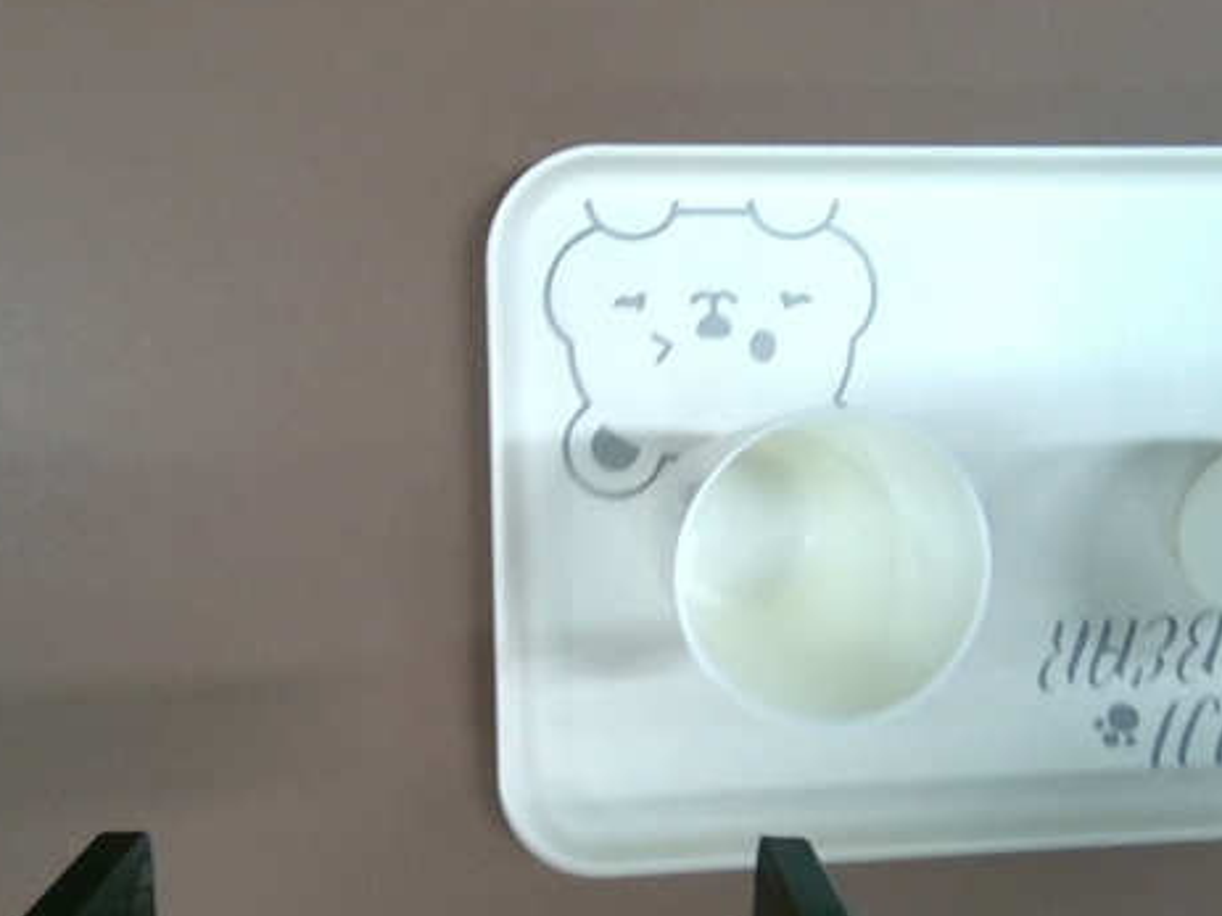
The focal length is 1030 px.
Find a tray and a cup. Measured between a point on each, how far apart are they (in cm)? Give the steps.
Tray: pixel (1093, 320), depth: about 32.2 cm
Cup: pixel (835, 539), depth: about 32.0 cm
Offset across the image: about 10.8 cm
Depth offset = 32.2 - 32.0 = 0.2 cm
Distance = sqrt(offset across the image^2 + depth offset^2) = sqrt(10.8^2 + 0.2^2) = 10.8 cm
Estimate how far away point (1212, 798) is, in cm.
34.3
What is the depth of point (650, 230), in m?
0.31
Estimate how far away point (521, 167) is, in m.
0.30
